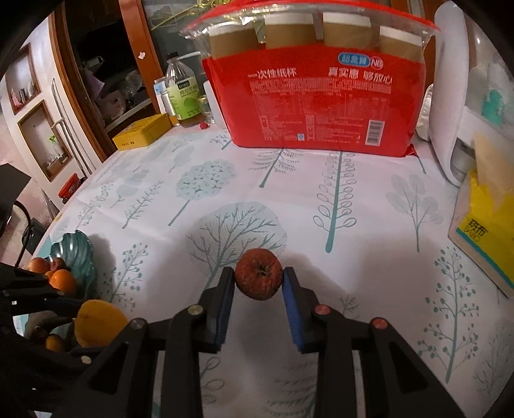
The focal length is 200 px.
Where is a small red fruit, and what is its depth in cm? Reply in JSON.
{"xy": [257, 269], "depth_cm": 11.0}
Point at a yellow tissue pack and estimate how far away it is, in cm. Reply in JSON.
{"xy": [145, 131], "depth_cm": 38.4}
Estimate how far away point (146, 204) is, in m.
0.246
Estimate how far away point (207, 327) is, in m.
0.071
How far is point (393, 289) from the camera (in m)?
0.122
